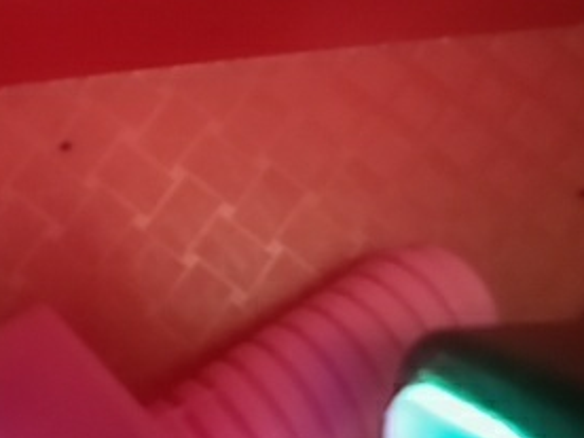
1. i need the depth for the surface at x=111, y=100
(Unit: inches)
3.7 in
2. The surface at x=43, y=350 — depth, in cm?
7.4 cm
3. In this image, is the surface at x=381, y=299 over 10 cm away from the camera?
no
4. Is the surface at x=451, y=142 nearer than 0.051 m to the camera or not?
no
